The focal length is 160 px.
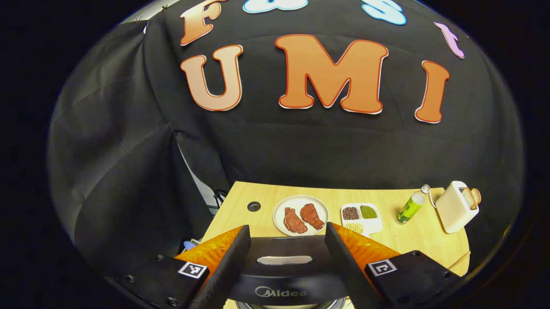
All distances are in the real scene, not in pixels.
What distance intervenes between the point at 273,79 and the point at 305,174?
18.92 inches

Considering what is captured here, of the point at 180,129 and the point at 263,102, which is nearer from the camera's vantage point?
the point at 263,102

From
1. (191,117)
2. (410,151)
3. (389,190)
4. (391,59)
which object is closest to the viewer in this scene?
(391,59)

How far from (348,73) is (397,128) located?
0.290 metres

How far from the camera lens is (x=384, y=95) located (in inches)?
16.37

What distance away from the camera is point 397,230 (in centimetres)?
39.3

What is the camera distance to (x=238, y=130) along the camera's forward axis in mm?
686

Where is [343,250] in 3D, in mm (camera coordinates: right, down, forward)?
(47, 76, 86)

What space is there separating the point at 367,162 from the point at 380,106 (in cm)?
27.4

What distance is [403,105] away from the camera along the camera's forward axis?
16.07 inches

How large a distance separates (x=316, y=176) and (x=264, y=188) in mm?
244

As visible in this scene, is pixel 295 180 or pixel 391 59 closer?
pixel 391 59

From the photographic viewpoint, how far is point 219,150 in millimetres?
834

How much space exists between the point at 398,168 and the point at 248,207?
2.199 ft

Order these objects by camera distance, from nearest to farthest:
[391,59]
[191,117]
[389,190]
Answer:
[391,59], [389,190], [191,117]

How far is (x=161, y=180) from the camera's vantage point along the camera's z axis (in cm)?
72.9

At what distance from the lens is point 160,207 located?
702 millimetres

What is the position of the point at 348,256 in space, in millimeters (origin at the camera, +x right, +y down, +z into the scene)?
(47, 75, 76)

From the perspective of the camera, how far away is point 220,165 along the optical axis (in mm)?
975

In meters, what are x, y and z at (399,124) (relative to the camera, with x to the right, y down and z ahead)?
(0.456, -0.135, 0.452)

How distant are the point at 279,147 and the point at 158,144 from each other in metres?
0.656

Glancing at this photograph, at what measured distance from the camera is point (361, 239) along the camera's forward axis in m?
0.097

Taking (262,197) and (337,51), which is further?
(262,197)
